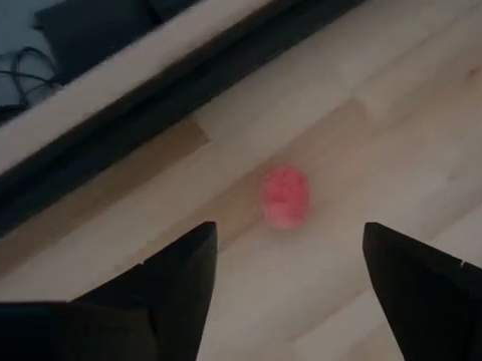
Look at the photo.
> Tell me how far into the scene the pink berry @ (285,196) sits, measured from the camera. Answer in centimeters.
15.2 centimeters.
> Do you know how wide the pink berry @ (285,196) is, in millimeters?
The pink berry @ (285,196): about 24 millimeters.
